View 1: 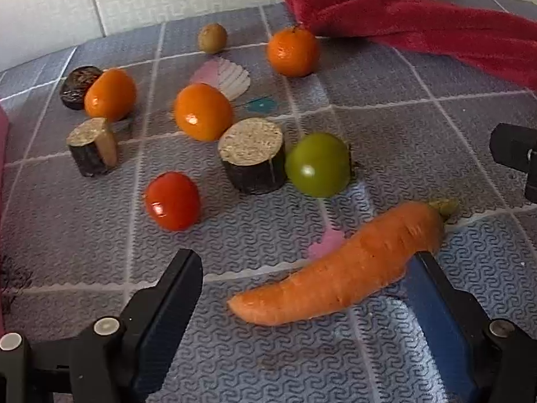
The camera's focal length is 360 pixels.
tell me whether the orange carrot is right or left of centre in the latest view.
right
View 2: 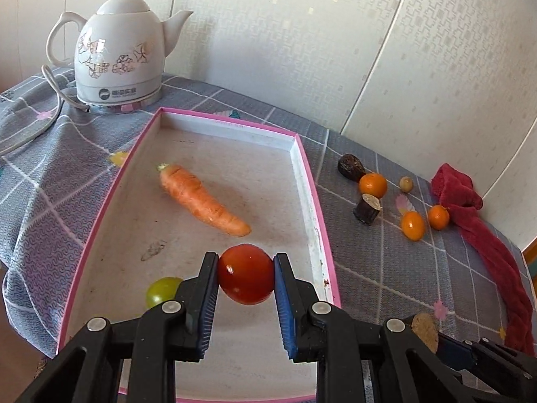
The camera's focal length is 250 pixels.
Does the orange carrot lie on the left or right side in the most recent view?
left
